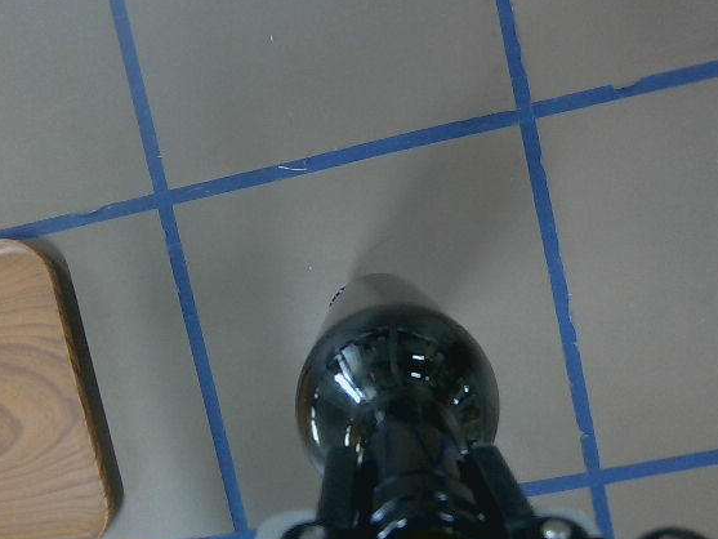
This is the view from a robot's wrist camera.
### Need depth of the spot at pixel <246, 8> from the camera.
I'd estimate 0.385 metres.

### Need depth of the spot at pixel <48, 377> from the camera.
I'd estimate 0.422 metres.

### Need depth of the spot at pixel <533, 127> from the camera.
I'd estimate 0.373 metres.

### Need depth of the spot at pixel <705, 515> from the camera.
I'd estimate 0.385 metres.

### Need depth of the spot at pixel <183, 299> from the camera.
I'd estimate 0.409 metres.

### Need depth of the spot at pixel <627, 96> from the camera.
I'd estimate 0.365 metres.

